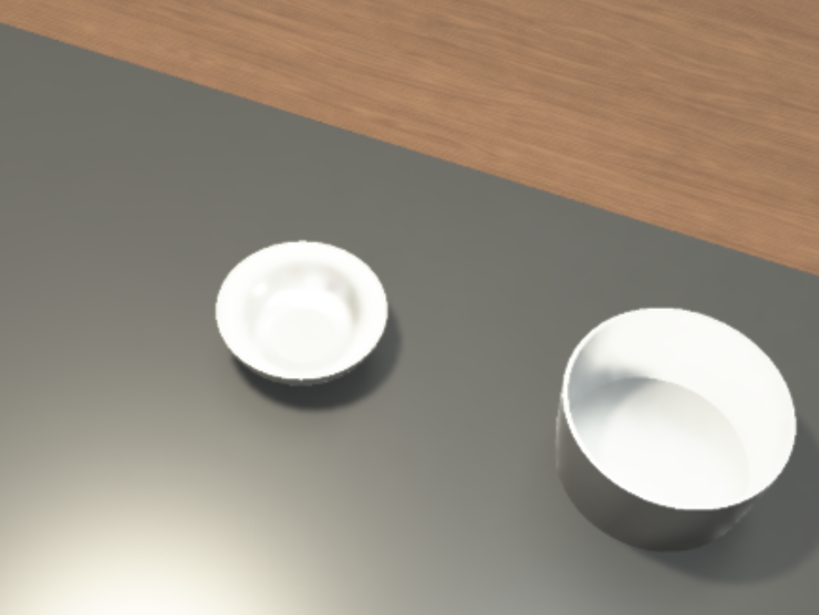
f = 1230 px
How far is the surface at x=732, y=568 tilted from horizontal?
approx. 0 degrees
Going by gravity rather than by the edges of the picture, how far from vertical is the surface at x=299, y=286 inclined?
approx. 53 degrees
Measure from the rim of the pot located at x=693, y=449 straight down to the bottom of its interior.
approx. 85 millimeters
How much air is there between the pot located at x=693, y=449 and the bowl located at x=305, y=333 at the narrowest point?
approx. 153 millimeters
